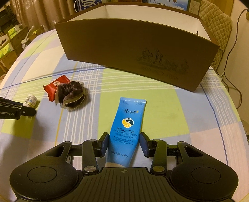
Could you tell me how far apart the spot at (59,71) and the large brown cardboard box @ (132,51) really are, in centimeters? 20.0 cm.
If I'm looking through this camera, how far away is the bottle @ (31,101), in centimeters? 19.3 cm.
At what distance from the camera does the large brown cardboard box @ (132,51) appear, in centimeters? 19.6 cm.
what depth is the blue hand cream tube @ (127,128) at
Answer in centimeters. 15.0 cm.
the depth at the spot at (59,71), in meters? 0.266 m.
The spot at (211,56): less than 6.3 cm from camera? No.
